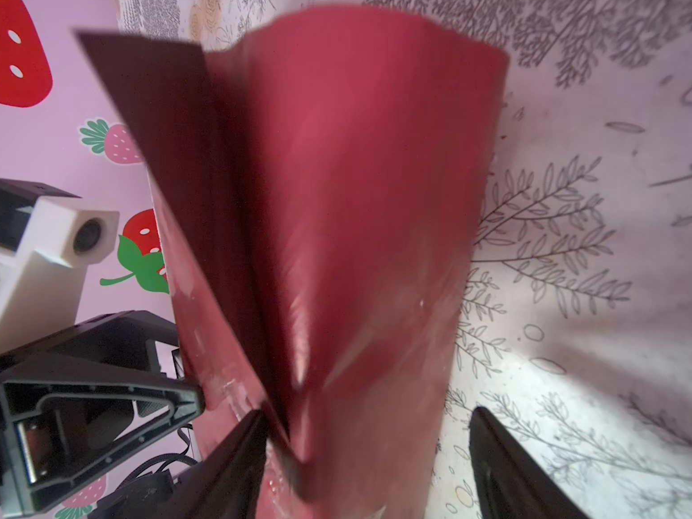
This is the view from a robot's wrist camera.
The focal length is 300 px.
Q: How far is the point at (524, 242) from where the picture was taken? Round it. Answer in a sentence.
A: The estimated depth of the point at (524, 242) from the camera is 10 cm.
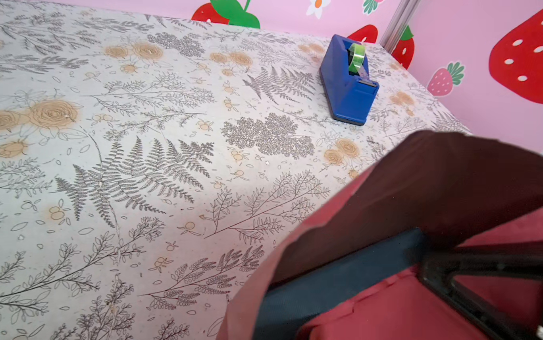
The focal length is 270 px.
Q: How far is the point at (178, 331) from where the picture was taken? Round it. Answer in a sentence.
A: The estimated depth of the point at (178, 331) from the camera is 20 cm.
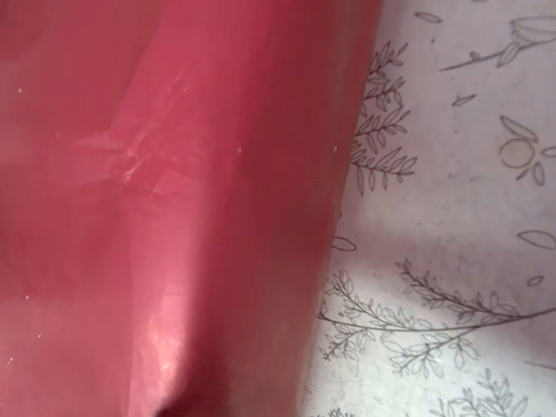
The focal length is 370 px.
Q: How far is the point at (125, 219) from where the picture was taken? Round it. Answer in a sentence.
A: The estimated depth of the point at (125, 219) from the camera is 9 cm.
